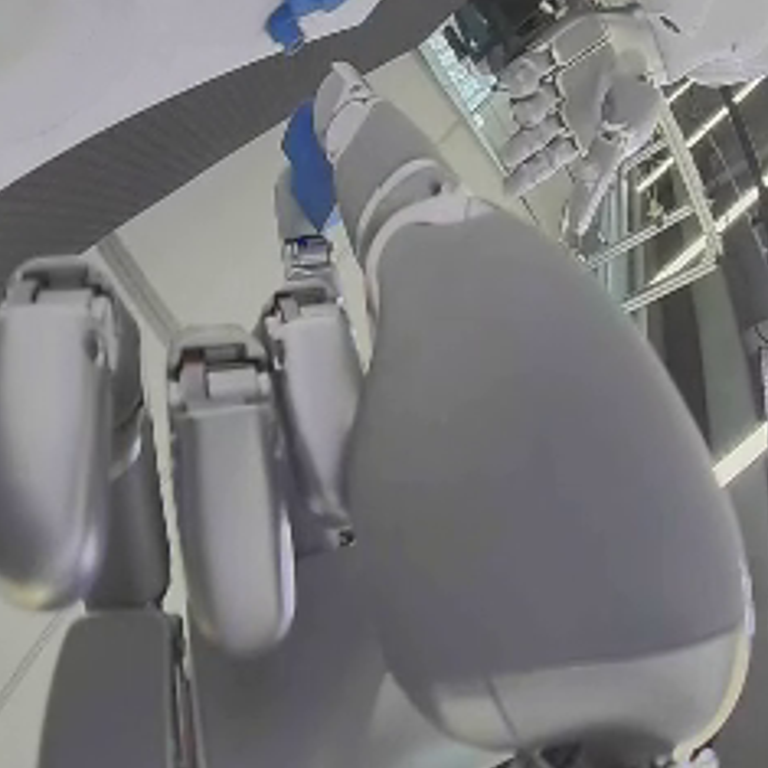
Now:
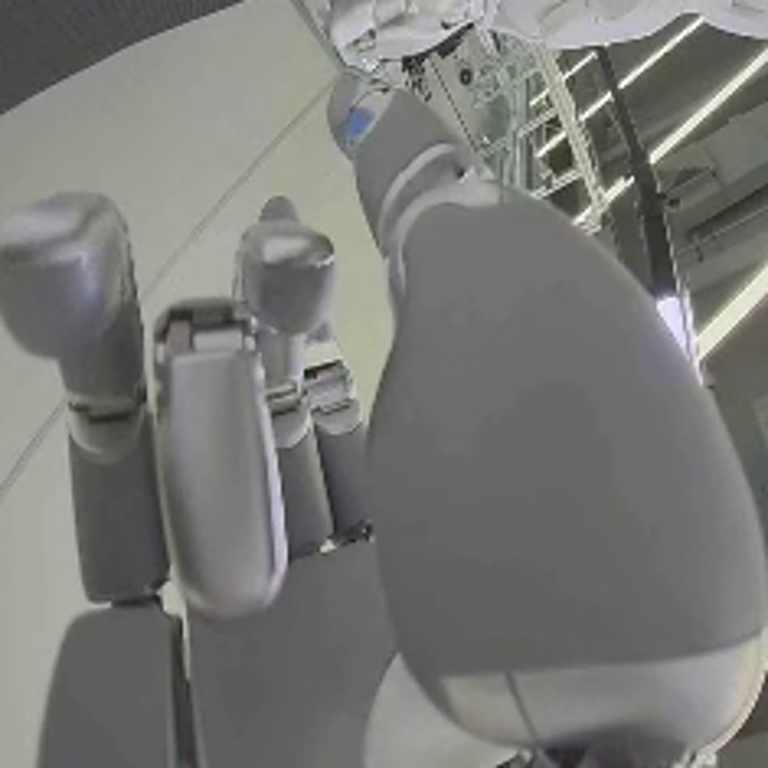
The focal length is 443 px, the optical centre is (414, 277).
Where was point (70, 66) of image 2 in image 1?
[252, 133]
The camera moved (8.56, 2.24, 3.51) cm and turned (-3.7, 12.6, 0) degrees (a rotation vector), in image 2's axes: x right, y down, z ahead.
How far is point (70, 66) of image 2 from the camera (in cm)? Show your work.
Match in image 1: (252, 133)
Lens distortion: too large to triangulate
Depth ≈ 34.8 cm
